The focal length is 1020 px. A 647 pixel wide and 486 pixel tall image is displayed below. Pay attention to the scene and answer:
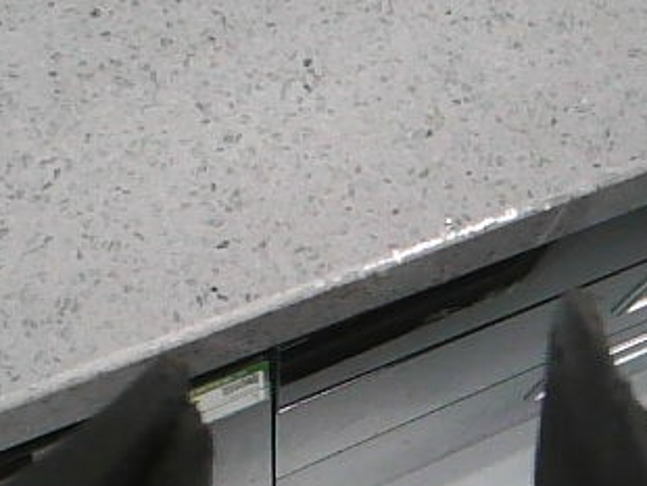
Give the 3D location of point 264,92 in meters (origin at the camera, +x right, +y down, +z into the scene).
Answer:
(-0.016, -0.042, 0.285)

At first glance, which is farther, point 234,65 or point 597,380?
point 234,65

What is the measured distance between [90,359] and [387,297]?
0.267ft

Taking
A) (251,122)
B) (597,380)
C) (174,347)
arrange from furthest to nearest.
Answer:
(251,122) > (174,347) > (597,380)

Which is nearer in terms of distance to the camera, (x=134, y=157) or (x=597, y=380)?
(x=597, y=380)

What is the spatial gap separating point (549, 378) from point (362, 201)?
160 millimetres

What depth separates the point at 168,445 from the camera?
105 mm

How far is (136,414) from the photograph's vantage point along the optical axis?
10.4 cm

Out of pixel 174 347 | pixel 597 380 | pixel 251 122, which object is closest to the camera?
pixel 597 380

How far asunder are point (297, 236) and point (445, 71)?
66 mm

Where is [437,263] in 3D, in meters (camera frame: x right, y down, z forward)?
(0.031, 0.006, 0.280)

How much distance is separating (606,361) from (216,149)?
0.18 meters

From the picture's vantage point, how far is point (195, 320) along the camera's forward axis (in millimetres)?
261

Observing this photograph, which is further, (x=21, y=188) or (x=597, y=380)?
(x=21, y=188)

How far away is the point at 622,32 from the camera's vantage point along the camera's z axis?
0.30 m

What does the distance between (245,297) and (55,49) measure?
89 mm

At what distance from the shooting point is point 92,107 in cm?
28.1

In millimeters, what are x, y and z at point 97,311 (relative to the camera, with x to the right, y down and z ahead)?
(-56, 17, 260)

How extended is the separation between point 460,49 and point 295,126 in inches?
2.13

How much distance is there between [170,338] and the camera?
0.850ft

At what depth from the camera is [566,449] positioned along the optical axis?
108 mm

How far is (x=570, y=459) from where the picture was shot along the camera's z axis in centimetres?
10.5

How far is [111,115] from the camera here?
28.0cm
